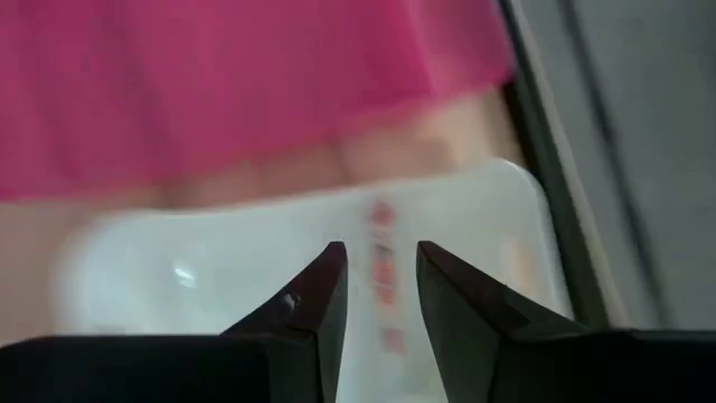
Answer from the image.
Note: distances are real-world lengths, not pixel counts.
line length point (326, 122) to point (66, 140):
0.147 metres
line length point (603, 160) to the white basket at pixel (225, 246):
0.294 metres
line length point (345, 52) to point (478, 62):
0.100 metres
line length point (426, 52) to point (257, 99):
0.123 metres
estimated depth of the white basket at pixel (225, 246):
0.210 metres
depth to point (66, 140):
0.200 metres
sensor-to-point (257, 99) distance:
0.228 metres
